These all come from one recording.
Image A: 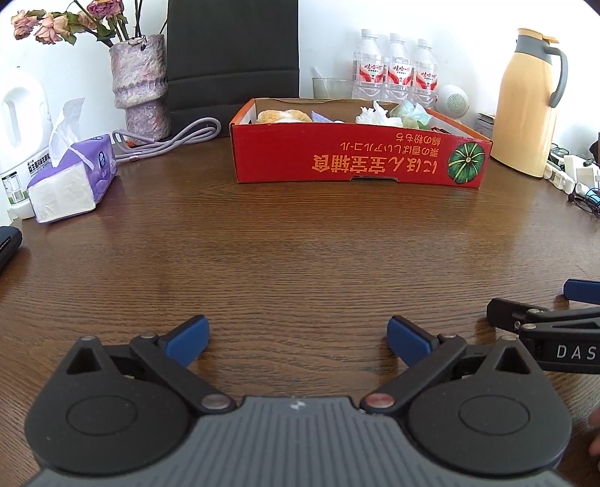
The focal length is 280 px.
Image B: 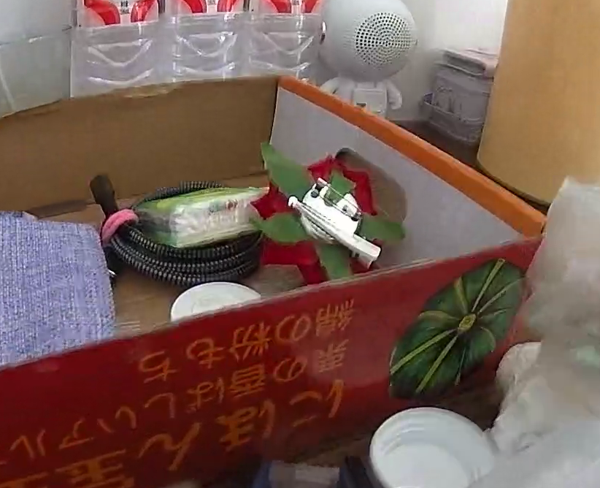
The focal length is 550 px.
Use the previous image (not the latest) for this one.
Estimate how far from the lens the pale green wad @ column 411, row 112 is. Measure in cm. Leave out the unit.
41.0
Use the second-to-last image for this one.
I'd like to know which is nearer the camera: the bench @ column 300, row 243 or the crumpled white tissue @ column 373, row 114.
bench
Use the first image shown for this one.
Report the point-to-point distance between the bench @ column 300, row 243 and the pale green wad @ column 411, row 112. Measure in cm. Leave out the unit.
35.3
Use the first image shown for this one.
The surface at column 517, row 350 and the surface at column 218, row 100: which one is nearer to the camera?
surface at column 517, row 350
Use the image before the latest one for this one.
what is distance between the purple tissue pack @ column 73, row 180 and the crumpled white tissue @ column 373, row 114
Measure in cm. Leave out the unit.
42.0
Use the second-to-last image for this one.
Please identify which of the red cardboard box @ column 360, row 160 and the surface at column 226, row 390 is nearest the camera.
surface at column 226, row 390
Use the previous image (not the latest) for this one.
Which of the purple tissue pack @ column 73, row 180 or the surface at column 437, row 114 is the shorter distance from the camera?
purple tissue pack @ column 73, row 180
